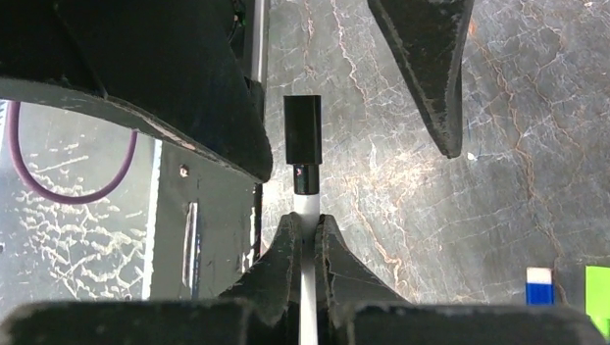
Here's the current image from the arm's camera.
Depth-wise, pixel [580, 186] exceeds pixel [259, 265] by 0.12 m.
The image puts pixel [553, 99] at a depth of 0.24 m.
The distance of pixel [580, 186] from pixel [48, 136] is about 0.56 m.
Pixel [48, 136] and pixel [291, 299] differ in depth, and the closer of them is pixel [291, 299].
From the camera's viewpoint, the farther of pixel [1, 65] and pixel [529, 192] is pixel [529, 192].
